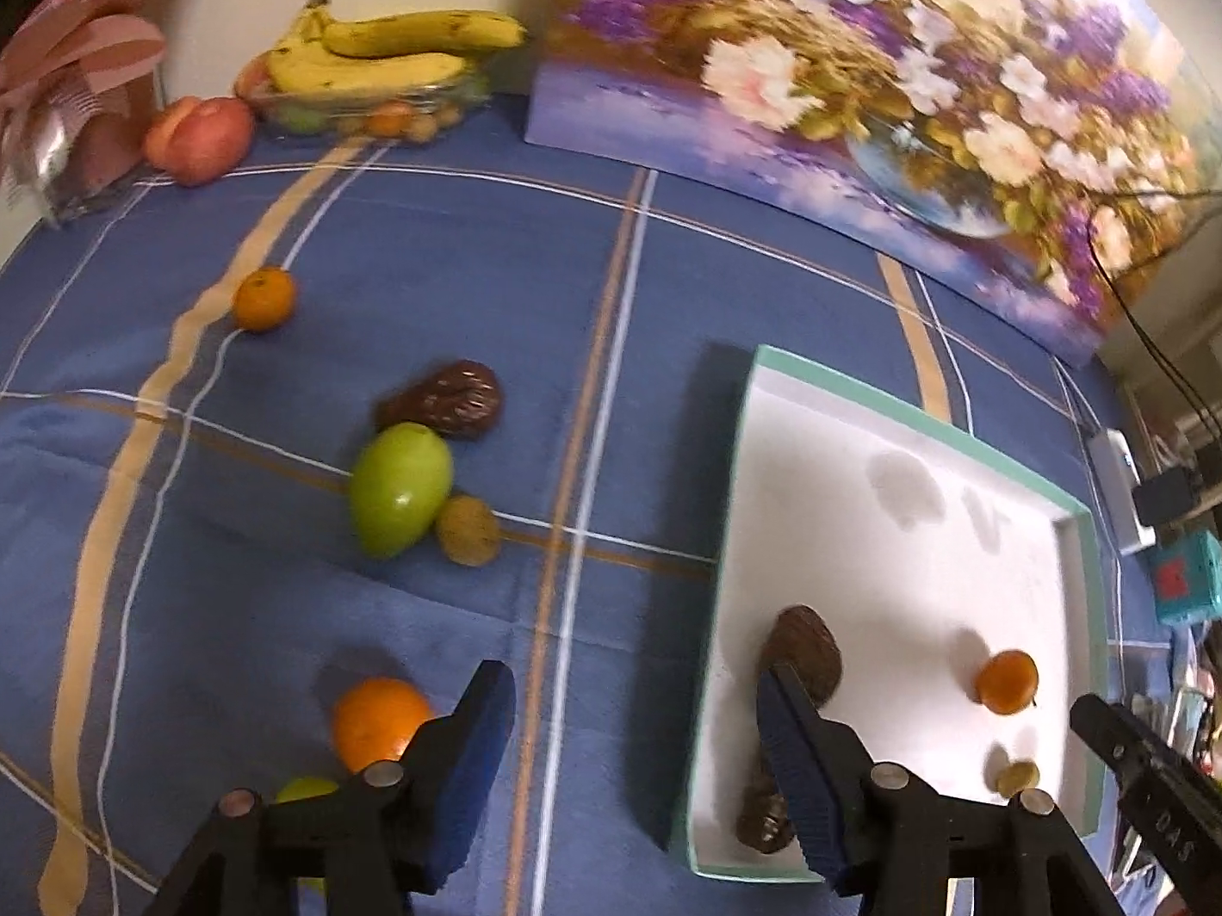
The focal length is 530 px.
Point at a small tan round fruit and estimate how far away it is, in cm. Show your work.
Location: (469, 529)
Endpoints: (450, 496), (484, 564)
Size in pixels = sqrt((484 - 450)**2 + (564 - 496)**2) = 76 px
Actual size ~ 2.8 cm
Distance from the camera = focal length * actual size / size in pixels = 530 * 2.8 / 76 = 19.5 cm
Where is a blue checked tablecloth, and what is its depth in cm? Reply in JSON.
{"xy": [450, 254], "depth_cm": 24.7}
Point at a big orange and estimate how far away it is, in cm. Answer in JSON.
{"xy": [381, 723], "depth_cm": 14.5}
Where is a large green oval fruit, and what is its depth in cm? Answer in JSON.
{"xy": [400, 486], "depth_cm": 17.2}
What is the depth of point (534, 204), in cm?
27.6
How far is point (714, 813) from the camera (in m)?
0.184
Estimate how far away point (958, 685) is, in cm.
22.8
